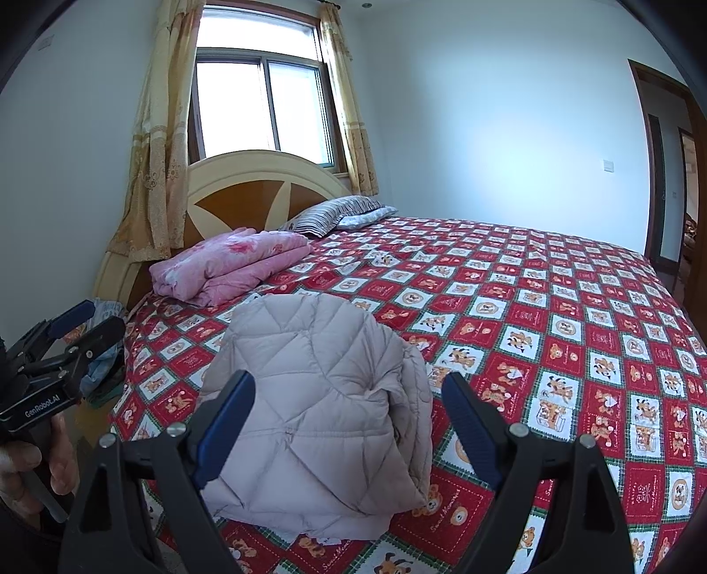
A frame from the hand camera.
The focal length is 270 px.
### Which one is deeper in the image, the pink blanket at pixel (229, 265) or the bed at pixel (552, 335)? Answer in a sentence.
It would be the pink blanket.

### Do you think the spot at pixel (250, 232) or the spot at pixel (436, 163) is closer to the camera? Answer in a sentence.
The spot at pixel (250, 232) is closer to the camera.

### Farther one, the spot at pixel (241, 495) or the spot at pixel (135, 220)? Answer in a sentence.
The spot at pixel (135, 220) is more distant.

### Which is farther from the spot the photo was taken from, the spot at pixel (282, 399) or the spot at pixel (295, 231)? Answer in a sentence.
The farther one is the spot at pixel (295, 231).

### need distance the bed at pixel (552, 335) to the pink blanket at pixel (229, 265)
Answer in a sentence.
That's roughly 34.9 in.

### How far is the spot at pixel (525, 112) from me, looking through this camera? Answer in a sentence.
It's roughly 53.5 in from the lens.

### How far is it from the spot at pixel (436, 163) over to the spot at pixel (525, 112)? Tell me briefly.
roughly 37.8 in

